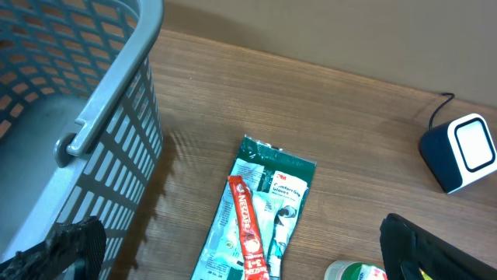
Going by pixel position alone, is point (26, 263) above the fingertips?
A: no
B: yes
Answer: A: no
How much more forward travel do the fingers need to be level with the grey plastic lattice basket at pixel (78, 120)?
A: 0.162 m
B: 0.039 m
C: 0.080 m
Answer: C: 0.080 m
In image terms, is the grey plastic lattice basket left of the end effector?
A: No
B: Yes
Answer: B: Yes
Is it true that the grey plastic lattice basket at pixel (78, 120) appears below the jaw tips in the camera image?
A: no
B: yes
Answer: A: no
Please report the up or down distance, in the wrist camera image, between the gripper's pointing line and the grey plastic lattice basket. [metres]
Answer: Up by 0.013 m.
